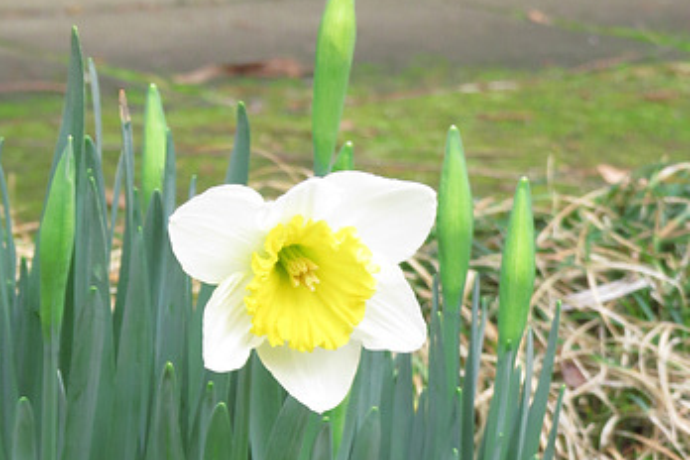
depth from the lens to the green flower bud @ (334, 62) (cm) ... 75.4
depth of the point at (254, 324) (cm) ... 73.4
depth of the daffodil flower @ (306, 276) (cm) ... 74.2
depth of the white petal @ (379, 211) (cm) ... 75.4
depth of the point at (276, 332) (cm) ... 73.3
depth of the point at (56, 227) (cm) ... 76.1
